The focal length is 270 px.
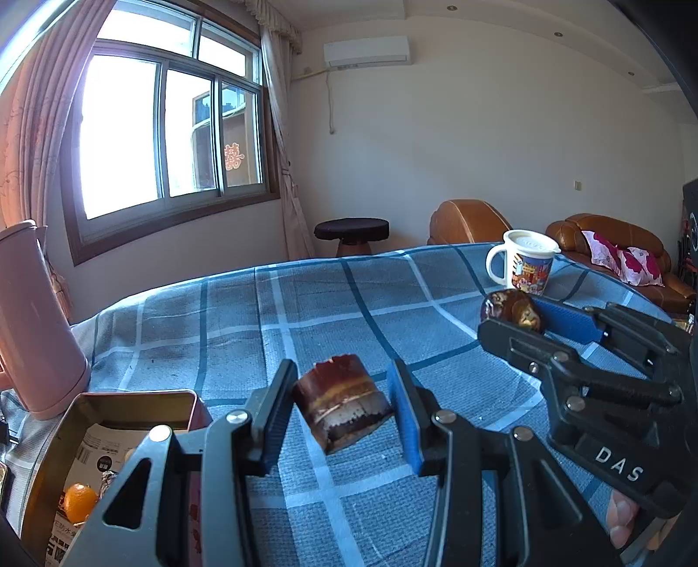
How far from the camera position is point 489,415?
182 millimetres

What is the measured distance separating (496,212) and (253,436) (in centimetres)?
151.6

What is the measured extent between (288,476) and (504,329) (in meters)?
0.161

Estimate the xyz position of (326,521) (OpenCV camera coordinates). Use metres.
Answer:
(-0.008, 0.134, 0.118)

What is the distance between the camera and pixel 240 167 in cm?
182.8

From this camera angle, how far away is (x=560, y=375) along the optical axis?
7.0cm

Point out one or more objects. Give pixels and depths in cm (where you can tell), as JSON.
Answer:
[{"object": "open tin box", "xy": [131, 418], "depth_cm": 16.4}, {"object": "brown leather sofa", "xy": [624, 231]}, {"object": "counter", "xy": [340, 305], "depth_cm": 34.4}, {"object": "small orange fruit", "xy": [79, 501]}, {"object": "dark stool", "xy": [351, 230], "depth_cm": 194.5}]

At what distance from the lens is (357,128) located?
2072 millimetres

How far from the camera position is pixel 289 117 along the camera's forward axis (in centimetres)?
212.8

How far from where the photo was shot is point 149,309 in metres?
0.305

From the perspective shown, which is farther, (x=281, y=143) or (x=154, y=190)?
(x=281, y=143)

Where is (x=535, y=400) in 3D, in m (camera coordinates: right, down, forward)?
(0.174, 0.091, 0.180)

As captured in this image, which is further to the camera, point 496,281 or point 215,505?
point 496,281

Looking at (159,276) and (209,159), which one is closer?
(159,276)

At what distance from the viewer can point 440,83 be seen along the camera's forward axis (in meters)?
1.694

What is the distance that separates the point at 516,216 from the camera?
203.8 centimetres

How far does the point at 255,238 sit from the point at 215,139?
81.7 cm

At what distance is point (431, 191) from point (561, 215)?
55.82 inches
